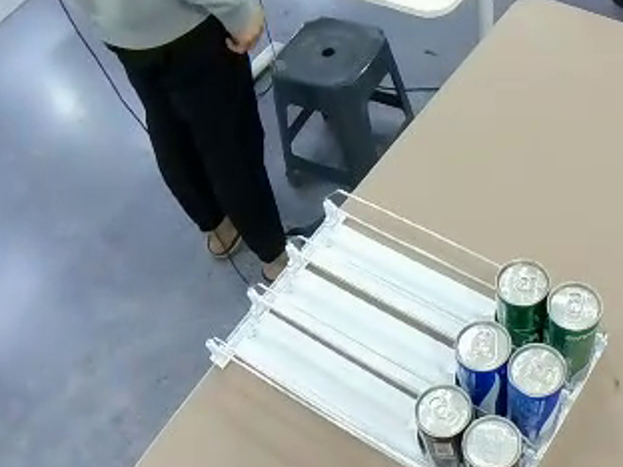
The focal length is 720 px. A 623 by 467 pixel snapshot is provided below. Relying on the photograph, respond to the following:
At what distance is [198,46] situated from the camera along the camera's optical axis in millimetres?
1310

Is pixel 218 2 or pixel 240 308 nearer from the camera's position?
pixel 218 2

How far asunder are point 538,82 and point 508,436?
58.3 cm

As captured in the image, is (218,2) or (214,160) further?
(214,160)

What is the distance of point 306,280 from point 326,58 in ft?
3.534

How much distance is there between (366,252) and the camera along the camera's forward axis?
2.841 ft

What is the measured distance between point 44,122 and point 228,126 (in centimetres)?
146.7

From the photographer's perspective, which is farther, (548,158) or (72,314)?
(72,314)

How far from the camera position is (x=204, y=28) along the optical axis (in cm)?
128.9

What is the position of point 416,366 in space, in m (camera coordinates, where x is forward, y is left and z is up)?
(0.767, -0.113, -0.144)

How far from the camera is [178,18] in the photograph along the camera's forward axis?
123.8 cm

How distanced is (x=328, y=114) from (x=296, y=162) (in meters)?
0.298

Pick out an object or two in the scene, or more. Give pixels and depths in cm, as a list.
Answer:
- dispenser [354, 322]: 81.4 cm

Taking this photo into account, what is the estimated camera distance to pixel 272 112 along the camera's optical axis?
239.1 cm

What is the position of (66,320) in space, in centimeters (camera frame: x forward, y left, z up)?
(206.7, 73.9, -24.7)

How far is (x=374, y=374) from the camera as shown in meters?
0.773

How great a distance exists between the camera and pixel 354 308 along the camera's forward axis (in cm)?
82.5

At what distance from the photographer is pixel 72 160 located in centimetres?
247.0
